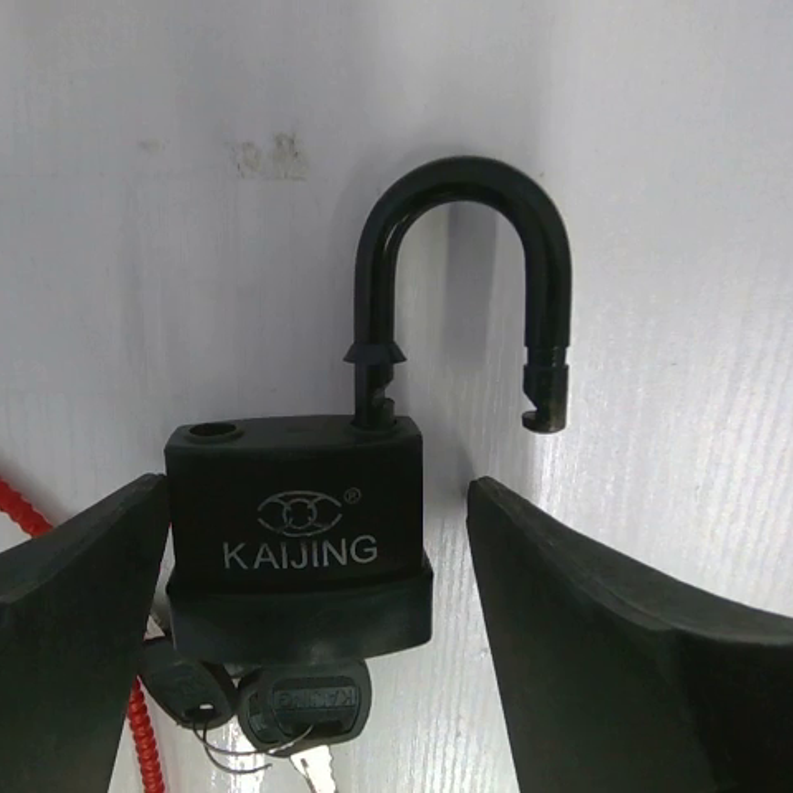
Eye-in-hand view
- range to the padlock @ (x=296, y=511) from gripper tips: 2.4 centimetres.
- the key @ (x=311, y=769) depth from viewpoint: 17.8 centimetres.
- gripper lateral delta to the key @ (x=311, y=769): Left 0.2 centimetres.
